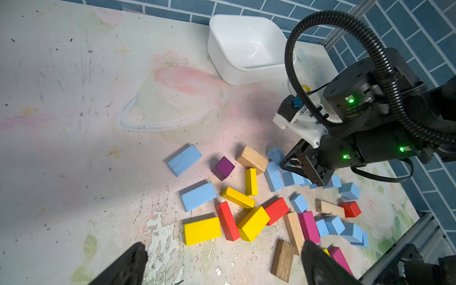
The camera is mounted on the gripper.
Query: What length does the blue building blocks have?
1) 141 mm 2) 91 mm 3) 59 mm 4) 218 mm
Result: 3)
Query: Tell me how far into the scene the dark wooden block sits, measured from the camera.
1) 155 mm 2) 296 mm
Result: 2)
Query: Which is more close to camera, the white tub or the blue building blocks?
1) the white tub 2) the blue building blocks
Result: 2)
